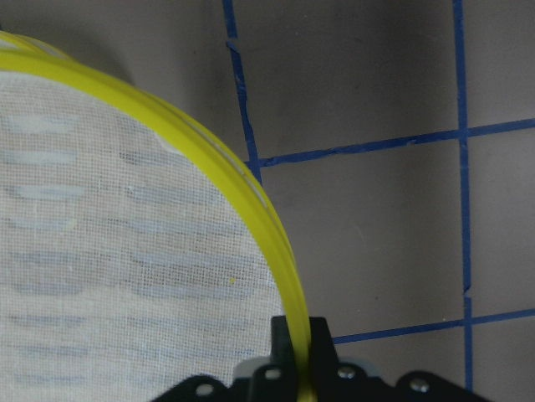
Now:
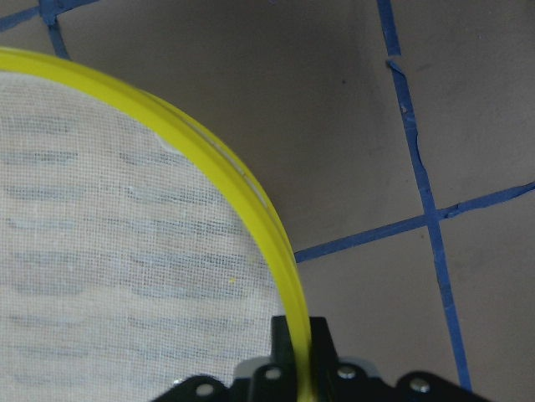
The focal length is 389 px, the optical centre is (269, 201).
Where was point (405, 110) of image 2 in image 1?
[238, 80]
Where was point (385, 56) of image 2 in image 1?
[226, 38]
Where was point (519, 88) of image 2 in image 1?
[325, 75]
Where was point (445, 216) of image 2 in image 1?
[265, 164]
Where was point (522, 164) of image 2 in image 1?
[324, 133]
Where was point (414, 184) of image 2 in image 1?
[242, 137]
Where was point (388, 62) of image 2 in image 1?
[227, 43]
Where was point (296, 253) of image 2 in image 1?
hidden
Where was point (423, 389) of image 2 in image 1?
on the gripper
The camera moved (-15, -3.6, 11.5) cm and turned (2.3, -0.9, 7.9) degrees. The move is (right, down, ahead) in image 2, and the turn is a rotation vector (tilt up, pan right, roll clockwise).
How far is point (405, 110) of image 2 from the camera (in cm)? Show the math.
In image 1: (238, 80)
Lens distortion: small
Without the rotation = (238, 80) rotated by (-2.3, 0.9, -7.9) degrees = (229, 102)
Disparity in x = 229 − 405 = -176 px
Pixels from centre = 229 − 269 = -40 px
Depth = (focal length × move right − pixels from centre × move ahead) / disparity = (389 × (-15) − (-40) × 11.5) / (-176) = (-5835 − (-460)) / (-176) = -5375 / (-176) = 30.5 cm
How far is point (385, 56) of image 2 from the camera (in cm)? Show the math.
In image 1: (226, 38)
Lens distortion: small
Without the rotation = (226, 38) rotated by (-2.3, 0.9, -7.9) degrees = (212, 63)
Disparity in x = 212 − 385 = -173 px
Pixels from centre = 212 − 269 = -57 px
Depth = (focal length × move right − pixels from centre × move ahead) / disparity = (389 × (-15) − (-57) × 11.5) / (-173) = (-5835 − (-655.5)) / (-173) = -5179.5 / (-173) = 29.9 cm
